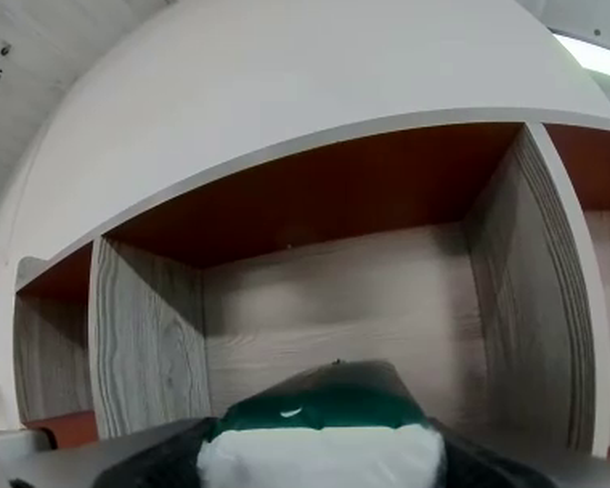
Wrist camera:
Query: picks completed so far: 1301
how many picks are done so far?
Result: 1301 picks
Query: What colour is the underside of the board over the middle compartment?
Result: It's a reddish brown.
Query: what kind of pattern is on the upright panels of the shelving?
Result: Wood grain
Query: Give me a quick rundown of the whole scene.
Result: The camera is looking into a shelving unit with upright panels splitting it into compartments, set against a plain wall. A shiny item that looks like a bag or pack is at the bottom centre, near the gripper. No other items are plainly visible in the middle compartment.
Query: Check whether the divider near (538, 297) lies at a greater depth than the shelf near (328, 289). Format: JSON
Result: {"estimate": false}
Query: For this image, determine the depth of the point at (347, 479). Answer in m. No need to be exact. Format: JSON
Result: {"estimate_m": 0.05}
